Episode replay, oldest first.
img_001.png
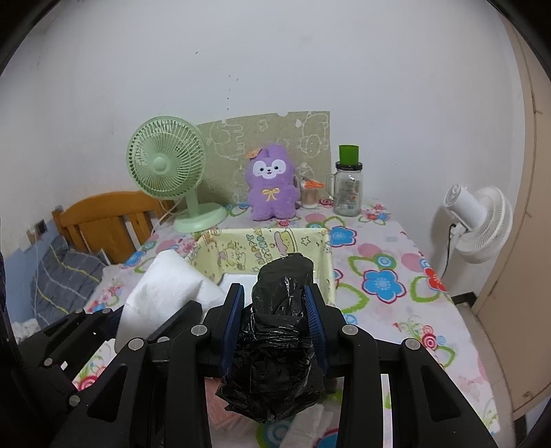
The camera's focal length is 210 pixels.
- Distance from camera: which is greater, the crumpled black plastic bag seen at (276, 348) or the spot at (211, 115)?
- the spot at (211, 115)
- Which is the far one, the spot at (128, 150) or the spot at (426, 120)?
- I'd go with the spot at (426, 120).
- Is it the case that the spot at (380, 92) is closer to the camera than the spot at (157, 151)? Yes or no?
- no
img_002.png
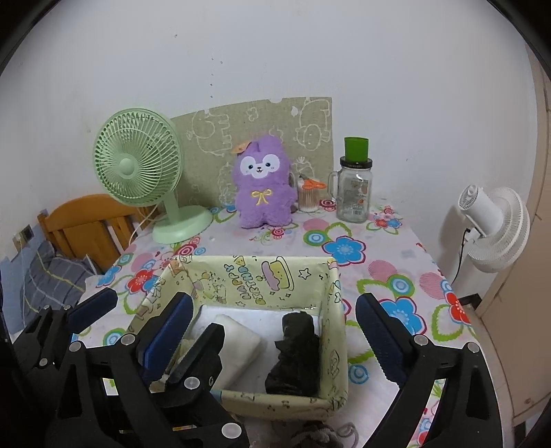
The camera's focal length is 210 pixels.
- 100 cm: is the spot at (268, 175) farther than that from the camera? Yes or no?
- no
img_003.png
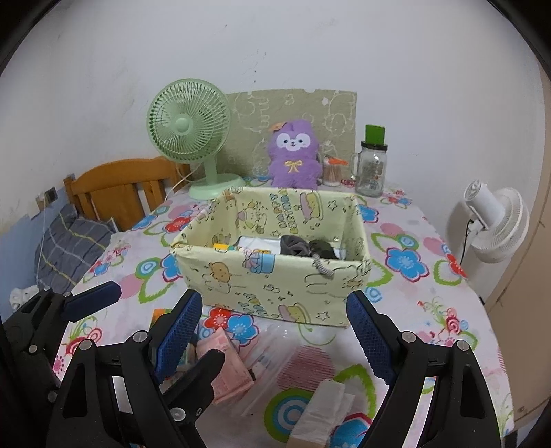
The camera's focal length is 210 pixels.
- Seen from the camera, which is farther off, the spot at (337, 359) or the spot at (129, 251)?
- The spot at (129, 251) is further away.
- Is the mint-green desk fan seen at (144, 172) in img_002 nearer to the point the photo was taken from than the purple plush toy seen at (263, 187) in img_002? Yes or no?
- yes
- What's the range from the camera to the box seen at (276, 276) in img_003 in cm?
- Maybe 18.4 cm.
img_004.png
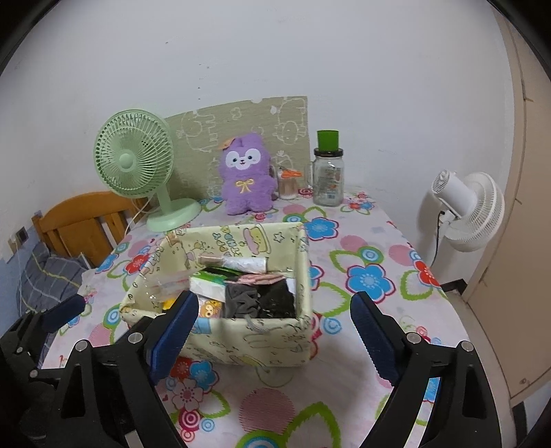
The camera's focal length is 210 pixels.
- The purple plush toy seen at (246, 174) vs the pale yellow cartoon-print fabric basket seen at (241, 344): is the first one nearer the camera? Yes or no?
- no
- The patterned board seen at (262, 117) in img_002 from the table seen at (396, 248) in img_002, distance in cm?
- My estimate is 43.5 cm.
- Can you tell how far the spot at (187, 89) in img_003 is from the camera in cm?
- Depth: 36.0 cm.
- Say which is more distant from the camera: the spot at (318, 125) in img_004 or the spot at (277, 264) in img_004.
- The spot at (318, 125) in img_004.
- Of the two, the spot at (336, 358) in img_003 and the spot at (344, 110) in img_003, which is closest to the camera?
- The nearer one is the spot at (336, 358) in img_003.
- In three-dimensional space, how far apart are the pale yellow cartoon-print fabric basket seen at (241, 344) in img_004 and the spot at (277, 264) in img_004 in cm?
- About 14.8 cm apart.
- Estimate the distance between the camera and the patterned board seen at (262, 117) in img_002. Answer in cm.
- I'd estimate 47.6 cm.
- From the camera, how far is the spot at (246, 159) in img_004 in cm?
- 50.7 cm.
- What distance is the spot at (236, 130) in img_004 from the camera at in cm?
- Approximately 54.5 cm.
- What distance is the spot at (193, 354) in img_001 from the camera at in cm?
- Estimated at 6.3 cm.
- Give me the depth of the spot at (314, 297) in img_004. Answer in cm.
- It's 29.0 cm away.
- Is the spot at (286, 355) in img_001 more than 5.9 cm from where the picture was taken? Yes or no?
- yes
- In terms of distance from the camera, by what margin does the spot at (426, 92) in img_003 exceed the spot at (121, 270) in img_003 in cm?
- It's 10.4 cm deeper.
